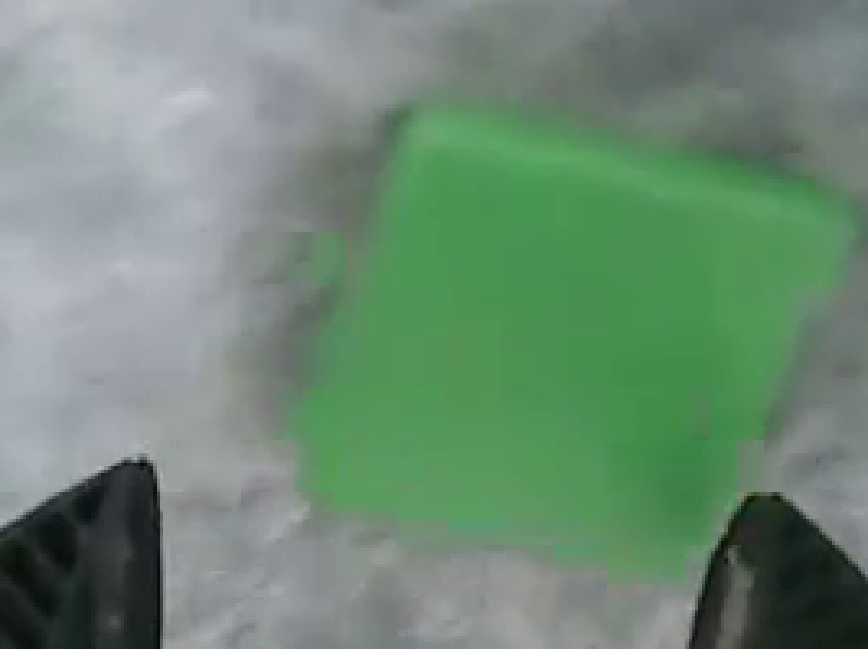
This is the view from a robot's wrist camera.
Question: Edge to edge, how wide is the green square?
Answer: 35mm

